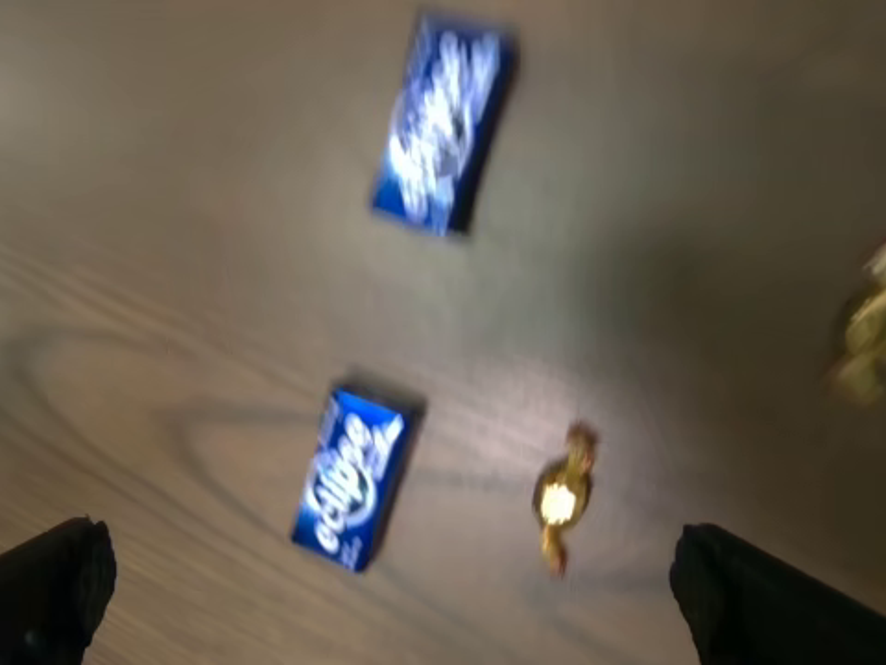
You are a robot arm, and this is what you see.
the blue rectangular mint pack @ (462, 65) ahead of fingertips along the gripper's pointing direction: 17.9cm.
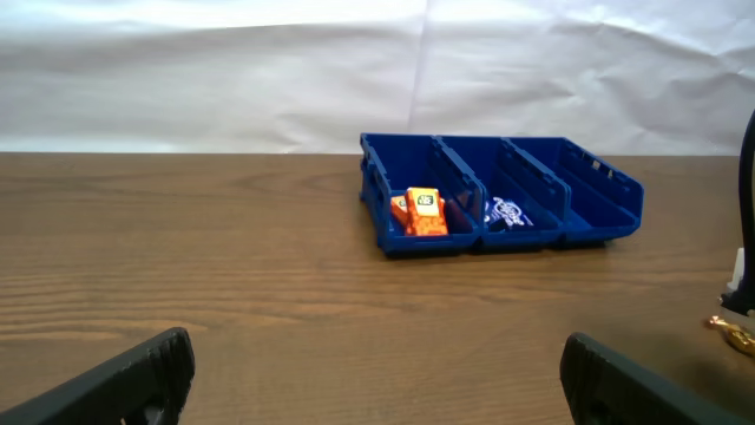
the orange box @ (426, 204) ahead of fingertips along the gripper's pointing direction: 30.6cm.
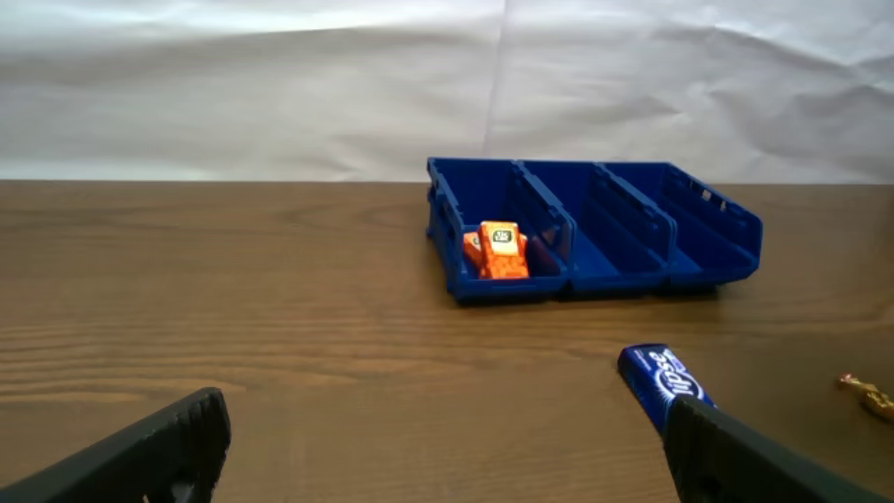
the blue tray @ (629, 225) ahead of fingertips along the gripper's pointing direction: 35.8cm.
